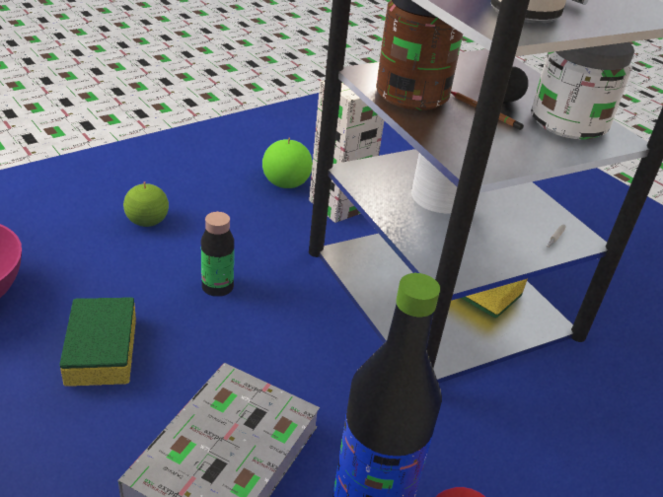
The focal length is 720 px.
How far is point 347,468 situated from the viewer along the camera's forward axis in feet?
2.08

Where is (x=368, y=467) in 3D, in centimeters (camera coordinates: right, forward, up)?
(3.1, 60.9, -18.5)

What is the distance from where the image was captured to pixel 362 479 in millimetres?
622

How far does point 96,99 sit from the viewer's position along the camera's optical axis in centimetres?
268.7

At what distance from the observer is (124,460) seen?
738 mm

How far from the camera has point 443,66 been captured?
769mm

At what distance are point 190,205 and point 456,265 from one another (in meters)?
0.52

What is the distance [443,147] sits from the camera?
73.8 cm

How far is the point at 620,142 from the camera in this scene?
30.83 inches

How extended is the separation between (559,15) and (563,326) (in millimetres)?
442

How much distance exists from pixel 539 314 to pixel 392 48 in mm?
417

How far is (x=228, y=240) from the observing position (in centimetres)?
90.5

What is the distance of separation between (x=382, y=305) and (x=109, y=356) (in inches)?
13.83

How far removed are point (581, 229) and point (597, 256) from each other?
0.05m

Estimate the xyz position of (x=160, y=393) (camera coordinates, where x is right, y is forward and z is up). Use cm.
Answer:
(-19.2, 81.0, -16.3)

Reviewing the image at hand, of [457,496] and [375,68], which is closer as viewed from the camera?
[457,496]

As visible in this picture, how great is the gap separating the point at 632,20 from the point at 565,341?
0.42 metres

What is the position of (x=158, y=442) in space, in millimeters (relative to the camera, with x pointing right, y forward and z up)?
(-173, 720, -194)

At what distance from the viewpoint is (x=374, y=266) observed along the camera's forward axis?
3.327 feet
